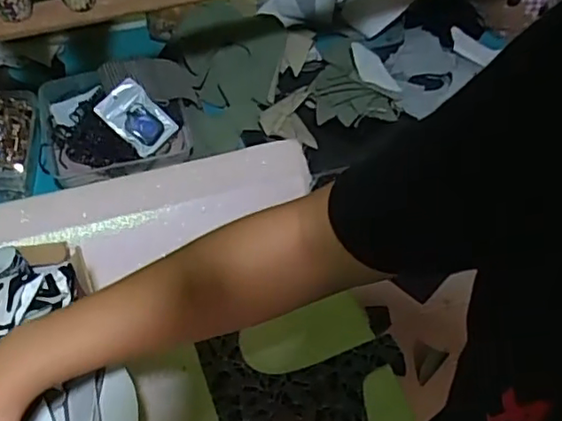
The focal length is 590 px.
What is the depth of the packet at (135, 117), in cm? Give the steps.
Endpoints: (110, 92), (162, 146)
Physical span: about 10.4 cm
Span in the image = sqrt((162 - 110)^2 + (146 - 92)^2) = 75 px
Depth = focal length * physical span / span in the image = 590 * 10.4 / 75 = 81.8 cm
